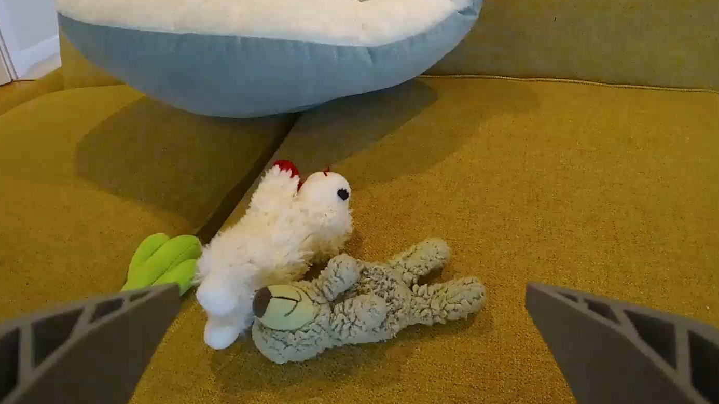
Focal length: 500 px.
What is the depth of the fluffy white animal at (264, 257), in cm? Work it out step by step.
Actual size ≈ 15.7 cm
Edge pixels: (203, 333), (335, 172)
Size in pixels = √((335 - 203)² + (333 - 172)²) = 208 px
Depth = focal length × actual size / size in pixels = 500 × 15.7 / 208 = 37.7 cm
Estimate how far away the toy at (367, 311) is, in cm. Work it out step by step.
Actual size ≈ 5.2 cm
Edge pixels: (355, 259), (375, 341)
Size in pixels = √((375 - 355)² + (341 - 259)²) = 84 px
Depth = focal length × actual size / size in pixels = 500 × 5.2 / 84 = 31.0 cm
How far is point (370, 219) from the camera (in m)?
0.444
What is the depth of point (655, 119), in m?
0.564
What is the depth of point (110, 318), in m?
0.082
